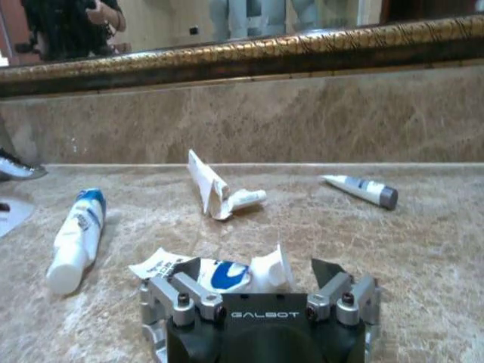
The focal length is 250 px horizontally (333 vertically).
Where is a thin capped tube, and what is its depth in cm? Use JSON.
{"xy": [359, 188], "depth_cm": 34.8}
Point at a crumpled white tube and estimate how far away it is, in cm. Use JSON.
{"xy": [215, 188], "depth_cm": 33.0}
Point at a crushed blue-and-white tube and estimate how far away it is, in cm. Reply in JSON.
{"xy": [231, 273], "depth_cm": 22.6}
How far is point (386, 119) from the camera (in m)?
0.432
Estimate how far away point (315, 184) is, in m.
0.404
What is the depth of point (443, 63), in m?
0.397
